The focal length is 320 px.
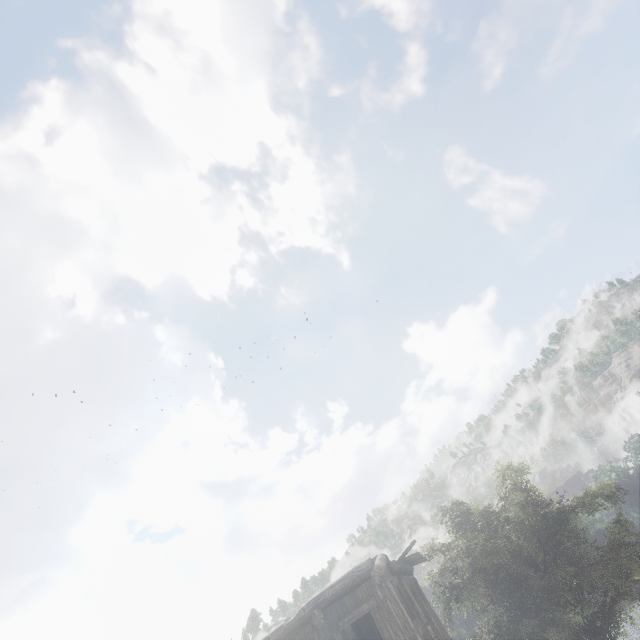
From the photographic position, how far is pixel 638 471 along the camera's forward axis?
1866 inches

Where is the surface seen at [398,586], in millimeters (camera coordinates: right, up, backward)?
(2735, -9285, -11148)

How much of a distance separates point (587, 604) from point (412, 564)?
35.8 feet

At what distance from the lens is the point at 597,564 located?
18484mm

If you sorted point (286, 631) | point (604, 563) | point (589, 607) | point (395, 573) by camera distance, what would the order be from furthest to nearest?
point (604, 563) > point (589, 607) > point (395, 573) > point (286, 631)

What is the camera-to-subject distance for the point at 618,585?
52.6 feet

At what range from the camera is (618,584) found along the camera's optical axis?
55.8 feet

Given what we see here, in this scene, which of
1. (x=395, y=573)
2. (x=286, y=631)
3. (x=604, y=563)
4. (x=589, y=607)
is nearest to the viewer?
(x=286, y=631)

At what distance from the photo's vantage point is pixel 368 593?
33.0 feet

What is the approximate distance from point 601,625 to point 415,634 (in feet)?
53.4

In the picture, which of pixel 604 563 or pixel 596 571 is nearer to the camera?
pixel 596 571

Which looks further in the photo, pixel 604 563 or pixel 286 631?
pixel 604 563

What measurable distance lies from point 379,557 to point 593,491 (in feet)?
56.1

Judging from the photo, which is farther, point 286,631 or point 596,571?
point 596,571

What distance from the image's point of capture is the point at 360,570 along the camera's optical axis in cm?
1043

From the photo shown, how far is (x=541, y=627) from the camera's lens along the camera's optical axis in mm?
17125

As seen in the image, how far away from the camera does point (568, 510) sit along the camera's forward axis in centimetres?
1822

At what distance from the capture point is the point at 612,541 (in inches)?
685

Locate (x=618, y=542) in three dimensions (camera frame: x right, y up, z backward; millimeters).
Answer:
(16164, -12048, -17328)

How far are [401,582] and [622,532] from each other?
15.1 metres

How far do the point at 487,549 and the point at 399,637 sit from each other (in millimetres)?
13134

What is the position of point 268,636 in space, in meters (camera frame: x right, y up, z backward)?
(-1.65, -10.15, -10.27)

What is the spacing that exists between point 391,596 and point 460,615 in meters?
51.7
